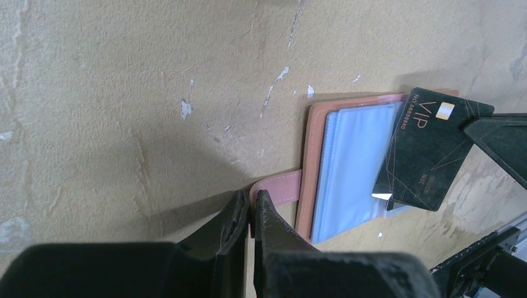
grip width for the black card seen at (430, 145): 2 inches.
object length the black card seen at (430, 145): 3 inches.
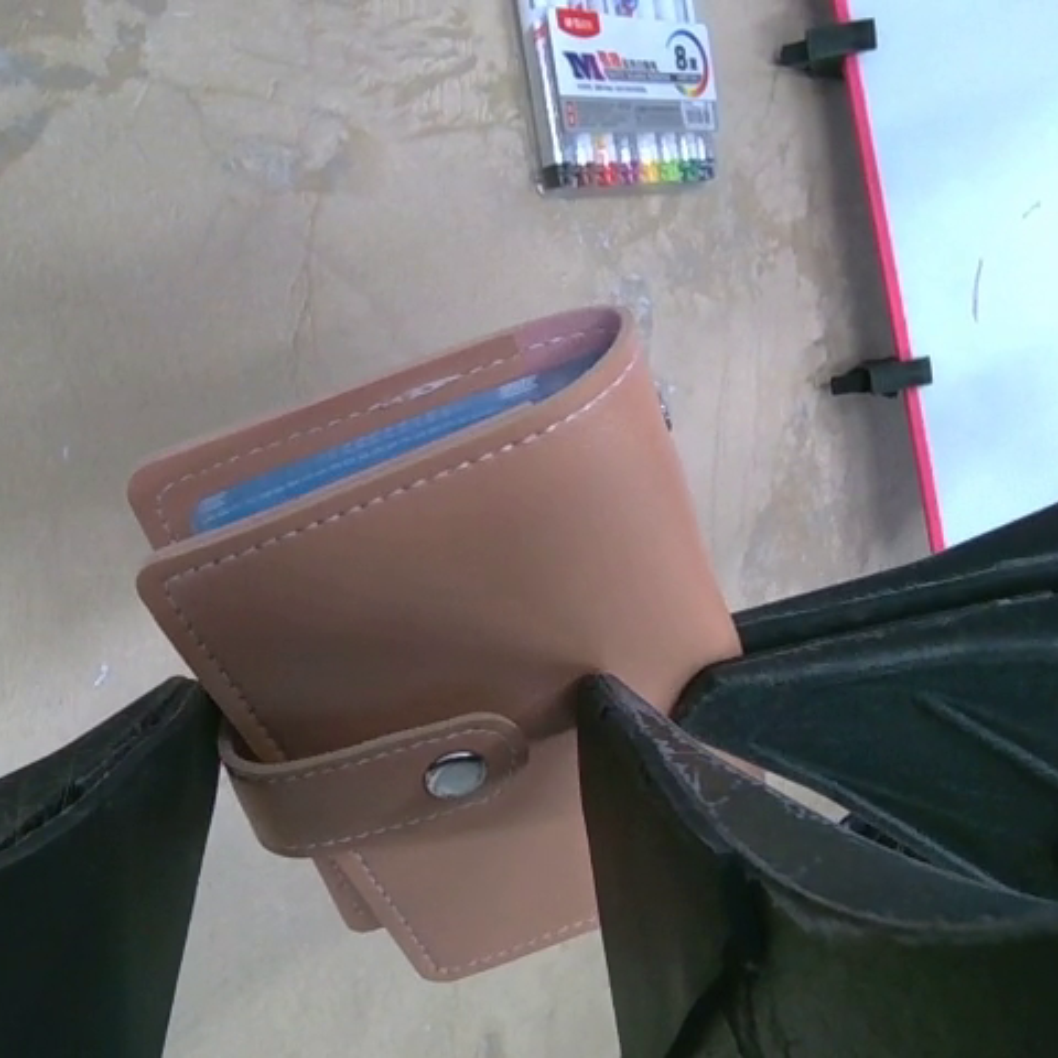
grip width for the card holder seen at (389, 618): 3 inches.
